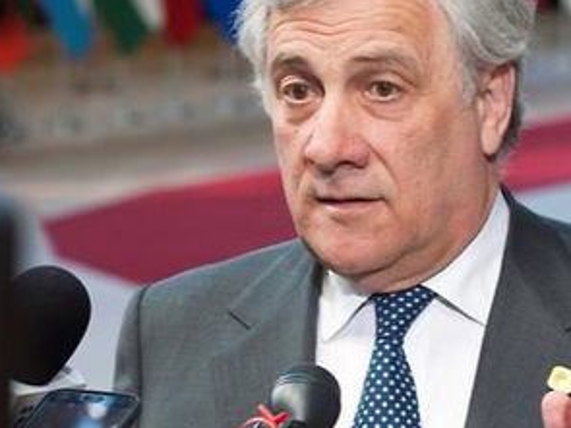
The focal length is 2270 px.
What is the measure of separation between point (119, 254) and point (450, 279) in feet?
24.8

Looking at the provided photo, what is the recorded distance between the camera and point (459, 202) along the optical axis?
7.37 feet

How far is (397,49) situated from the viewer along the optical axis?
218 centimetres

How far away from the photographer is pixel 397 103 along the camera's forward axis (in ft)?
7.26

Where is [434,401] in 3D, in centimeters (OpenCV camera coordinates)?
(15, 18, 222)

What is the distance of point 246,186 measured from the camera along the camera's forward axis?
465 inches

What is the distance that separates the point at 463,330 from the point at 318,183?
230 mm

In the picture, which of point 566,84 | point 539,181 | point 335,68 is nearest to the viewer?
point 335,68

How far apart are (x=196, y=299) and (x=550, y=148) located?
35.2 feet

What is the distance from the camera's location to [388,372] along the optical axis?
7.21 feet

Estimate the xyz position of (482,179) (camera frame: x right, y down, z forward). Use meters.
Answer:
(0.20, -0.04, 2.30)

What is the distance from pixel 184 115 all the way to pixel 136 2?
138 cm

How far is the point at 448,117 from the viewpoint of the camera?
2.23 metres

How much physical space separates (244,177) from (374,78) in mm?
10018

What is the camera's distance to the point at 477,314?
2274 mm

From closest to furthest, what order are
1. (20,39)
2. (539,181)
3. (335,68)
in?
(20,39), (335,68), (539,181)

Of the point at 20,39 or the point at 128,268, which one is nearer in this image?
the point at 20,39

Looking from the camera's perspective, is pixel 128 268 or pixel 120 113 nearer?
pixel 128 268

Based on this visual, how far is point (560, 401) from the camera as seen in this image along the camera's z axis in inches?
66.4

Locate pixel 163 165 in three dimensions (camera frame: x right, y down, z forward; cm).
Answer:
(-69, -27, 1289)

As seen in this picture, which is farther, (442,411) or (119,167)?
(119,167)

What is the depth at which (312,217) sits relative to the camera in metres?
2.19

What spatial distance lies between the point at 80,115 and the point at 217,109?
1.05 m
